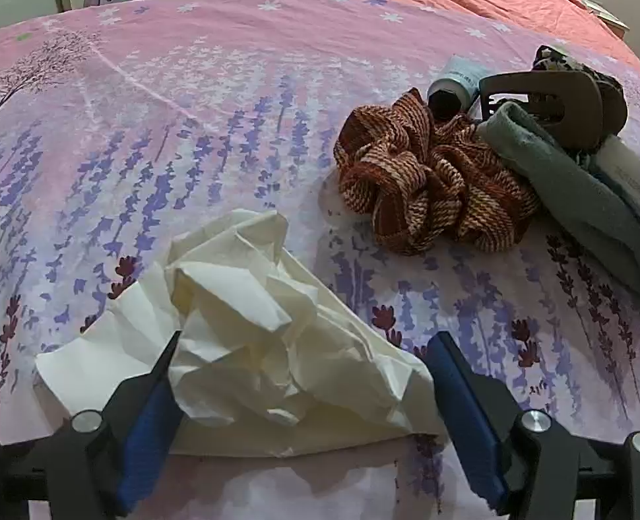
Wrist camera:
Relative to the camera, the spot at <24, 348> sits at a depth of 5 in.
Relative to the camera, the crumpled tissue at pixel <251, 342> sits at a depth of 4 in.
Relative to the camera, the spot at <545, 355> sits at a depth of 5 in.
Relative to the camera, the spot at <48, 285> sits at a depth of 5 in.
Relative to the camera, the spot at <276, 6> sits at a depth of 12 in.
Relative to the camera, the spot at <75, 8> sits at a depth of 43 in.
